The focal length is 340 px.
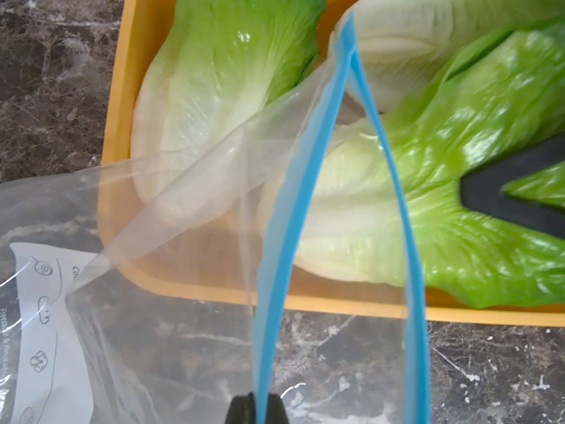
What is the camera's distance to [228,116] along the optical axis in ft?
0.678

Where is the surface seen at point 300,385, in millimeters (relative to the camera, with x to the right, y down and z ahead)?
(13, 129, 267)

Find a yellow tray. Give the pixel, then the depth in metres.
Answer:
[506, 313], 0.219 metres

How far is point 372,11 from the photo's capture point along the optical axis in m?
0.246

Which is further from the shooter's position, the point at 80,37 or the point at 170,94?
the point at 80,37

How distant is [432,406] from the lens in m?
0.277

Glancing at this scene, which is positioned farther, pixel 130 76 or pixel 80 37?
pixel 80 37

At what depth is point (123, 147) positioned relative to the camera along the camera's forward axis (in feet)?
0.708

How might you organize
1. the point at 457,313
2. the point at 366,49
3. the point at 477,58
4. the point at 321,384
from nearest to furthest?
the point at 477,58, the point at 457,313, the point at 366,49, the point at 321,384

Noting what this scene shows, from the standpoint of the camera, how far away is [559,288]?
0.699 feet

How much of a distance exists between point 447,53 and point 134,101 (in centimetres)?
21.0

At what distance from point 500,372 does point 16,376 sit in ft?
1.207

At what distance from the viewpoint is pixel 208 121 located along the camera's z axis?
0.203m

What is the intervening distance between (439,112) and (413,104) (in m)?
0.015

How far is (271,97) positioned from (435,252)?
0.136m

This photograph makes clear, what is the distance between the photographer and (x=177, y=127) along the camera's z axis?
0.660ft

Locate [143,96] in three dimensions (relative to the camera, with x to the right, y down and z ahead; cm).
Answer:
(-9.6, -7.4, 22.6)

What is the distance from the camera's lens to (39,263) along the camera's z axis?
0.717ft
